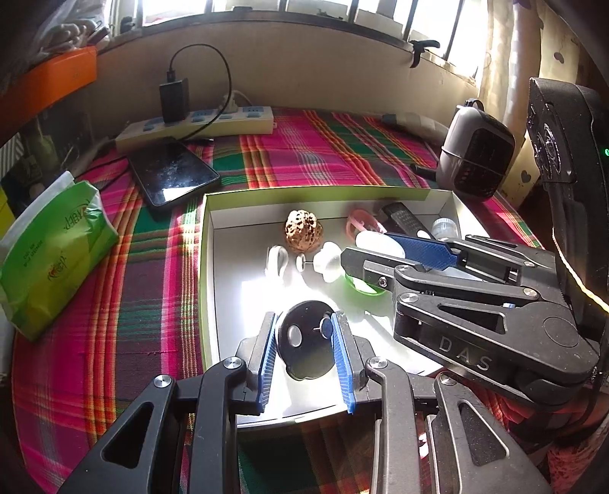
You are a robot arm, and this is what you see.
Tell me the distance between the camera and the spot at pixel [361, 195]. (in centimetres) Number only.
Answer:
18.9
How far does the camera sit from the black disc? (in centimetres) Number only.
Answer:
10.5
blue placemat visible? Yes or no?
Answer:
no
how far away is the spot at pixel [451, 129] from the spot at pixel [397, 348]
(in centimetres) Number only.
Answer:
27.4
